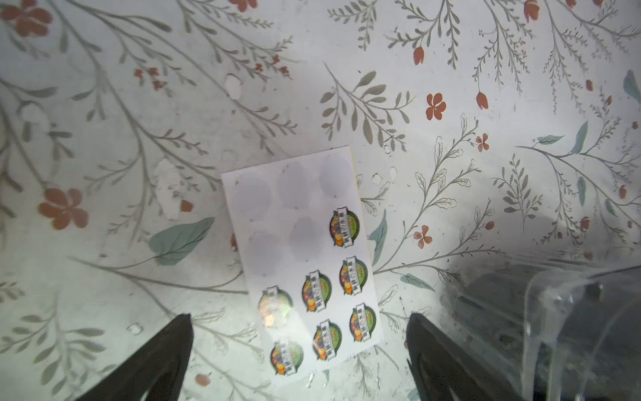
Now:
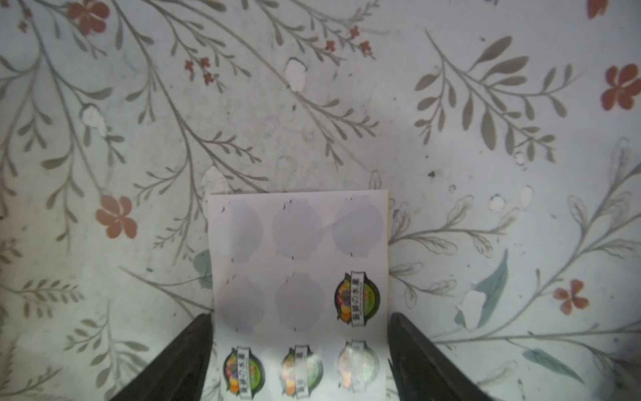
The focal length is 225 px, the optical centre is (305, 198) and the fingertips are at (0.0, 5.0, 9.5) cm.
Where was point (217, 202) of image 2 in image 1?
[170, 189]
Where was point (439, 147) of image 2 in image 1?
[338, 142]
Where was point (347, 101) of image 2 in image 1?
[273, 108]
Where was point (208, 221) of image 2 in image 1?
[162, 205]
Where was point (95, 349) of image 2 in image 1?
[40, 345]
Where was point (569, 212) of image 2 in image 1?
[416, 182]
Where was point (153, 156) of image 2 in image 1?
[104, 150]
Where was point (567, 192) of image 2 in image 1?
[414, 170]
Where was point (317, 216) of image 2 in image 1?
[265, 183]
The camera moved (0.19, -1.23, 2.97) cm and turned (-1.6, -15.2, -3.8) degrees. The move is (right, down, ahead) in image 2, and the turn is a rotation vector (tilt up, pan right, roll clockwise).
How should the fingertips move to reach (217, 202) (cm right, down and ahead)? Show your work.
Match in image 1: (170, 189)
Lens distortion: small
Without the rotation = (170, 189) rotated by (1.6, 15.2, 3.8) degrees = (242, 178)
Shift in x = 242 - 217 = 25 px
Pixels from centre = 242 - 305 = -63 px
Depth = (focal length · move right - pixels from centre · move ahead) / shift = (225 · 0.19 - (-63) · 2.97) / 25 = (42.75 - (-187.11)) / 25 = 229.86 / 25 = 9.2 cm
Right of the camera = (x - centre x) · depth / focal length = (217 - 305) · 9.2 / 225 = -3.6 cm
Down from the camera = (y - centre y) · depth / focal length = (202 - 198) · 9.2 / 225 = 0.2 cm
Offset = (right, down, depth) - fingertips = (-3.6, 0.2, 9.2) - (0.0, 5.0, 9.5) = (-3.6, -4.8, -0.3) cm
Would the fingertips close on that exact spot? no
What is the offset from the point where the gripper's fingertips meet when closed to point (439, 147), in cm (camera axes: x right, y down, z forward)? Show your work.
Match in image 1: (338, 142)
Lens distortion: small
Without the rotation = (338, 142) rotated by (1.6, 15.2, 3.8) degrees = (408, 135)
Shift in x = 408 - 439 = -31 px
Pixels from centre = 408 - 305 = 103 px
Depth = (focal length · move right - pixels from centre · move ahead) / shift = (225 · 0.19 - 103 · 2.97) / (-31) = (42.75 - 305.91) / (-31) = -263.16 / (-31) = 8.5 cm
Right of the camera = (x - centre x) · depth / focal length = (439 - 305) · 8.5 / 225 = 5.1 cm
Down from the camera = (y - centre y) · depth / focal length = (147 - 198) · 8.5 / 225 = -1.9 cm
Offset = (right, down, depth) - fingertips = (5.1, -1.9, 8.5) - (0.0, 5.0, 9.5) = (5.1, -6.9, -1.0) cm
Would the fingertips close on that exact spot? no
